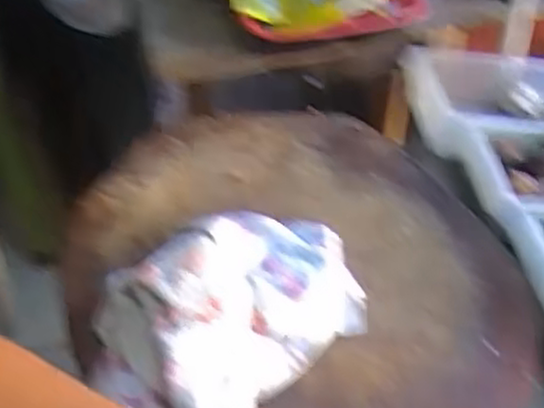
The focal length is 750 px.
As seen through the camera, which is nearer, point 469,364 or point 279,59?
point 469,364

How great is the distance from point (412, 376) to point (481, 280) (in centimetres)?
12.3

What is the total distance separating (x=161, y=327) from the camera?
618 mm

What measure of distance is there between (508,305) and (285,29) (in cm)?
39.9

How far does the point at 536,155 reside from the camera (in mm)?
787

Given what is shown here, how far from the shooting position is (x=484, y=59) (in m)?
0.91

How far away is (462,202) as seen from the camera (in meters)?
0.76

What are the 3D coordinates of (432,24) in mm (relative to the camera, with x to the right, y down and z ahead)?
(193, -216, 883)

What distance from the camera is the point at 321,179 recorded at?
0.80 metres

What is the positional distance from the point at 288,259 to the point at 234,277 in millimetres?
56

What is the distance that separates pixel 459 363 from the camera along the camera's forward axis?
2.125 ft

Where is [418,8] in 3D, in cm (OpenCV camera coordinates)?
(17.1, -22.8, 85.6)

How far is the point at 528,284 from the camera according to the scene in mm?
682

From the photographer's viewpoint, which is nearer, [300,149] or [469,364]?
[469,364]

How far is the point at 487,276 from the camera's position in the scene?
27.72 inches

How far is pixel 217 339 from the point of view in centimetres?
61.9

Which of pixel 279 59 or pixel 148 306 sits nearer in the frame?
pixel 148 306

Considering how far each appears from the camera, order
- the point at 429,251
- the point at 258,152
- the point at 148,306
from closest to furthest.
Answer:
the point at 148,306 → the point at 429,251 → the point at 258,152

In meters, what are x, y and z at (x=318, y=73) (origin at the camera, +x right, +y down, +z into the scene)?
(0.056, -0.157, 0.896)

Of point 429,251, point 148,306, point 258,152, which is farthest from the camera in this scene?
point 258,152

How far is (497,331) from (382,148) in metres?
0.25

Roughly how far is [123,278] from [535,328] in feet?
1.19

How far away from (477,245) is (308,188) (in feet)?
0.60
